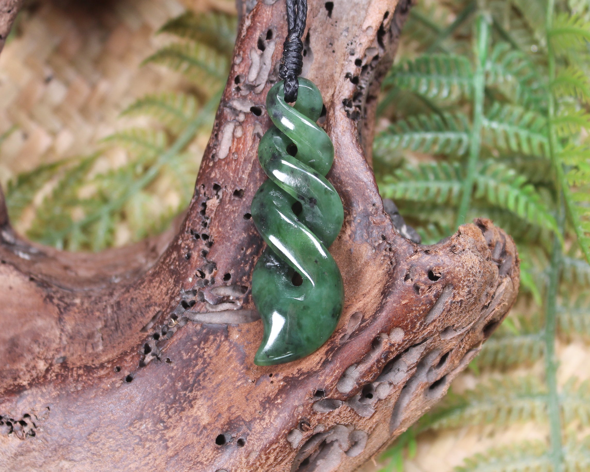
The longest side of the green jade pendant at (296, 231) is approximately 5 centimetres.
